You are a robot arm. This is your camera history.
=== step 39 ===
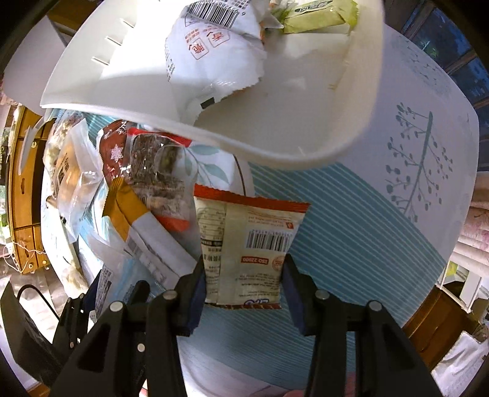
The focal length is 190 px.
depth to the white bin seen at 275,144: 115 millimetres
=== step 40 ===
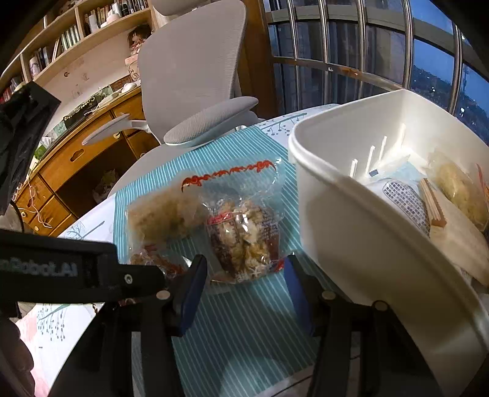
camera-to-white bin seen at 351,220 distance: 61 millimetres
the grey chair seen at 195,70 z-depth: 409 millimetres
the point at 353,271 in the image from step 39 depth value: 113 millimetres
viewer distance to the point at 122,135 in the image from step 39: 125 millimetres
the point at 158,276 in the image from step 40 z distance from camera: 101 millimetres
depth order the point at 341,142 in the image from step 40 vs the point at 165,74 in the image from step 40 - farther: the point at 165,74 in the image from step 40
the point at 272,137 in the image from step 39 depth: 114 millimetres
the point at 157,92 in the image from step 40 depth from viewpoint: 507 millimetres
